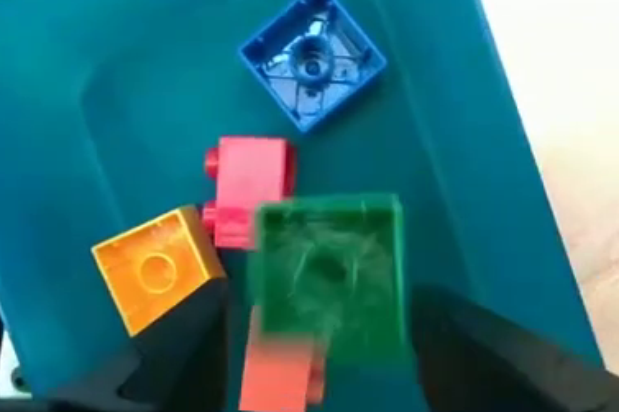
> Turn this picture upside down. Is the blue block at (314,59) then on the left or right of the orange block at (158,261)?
left
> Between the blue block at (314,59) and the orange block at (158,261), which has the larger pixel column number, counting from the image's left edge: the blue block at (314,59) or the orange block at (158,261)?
the blue block
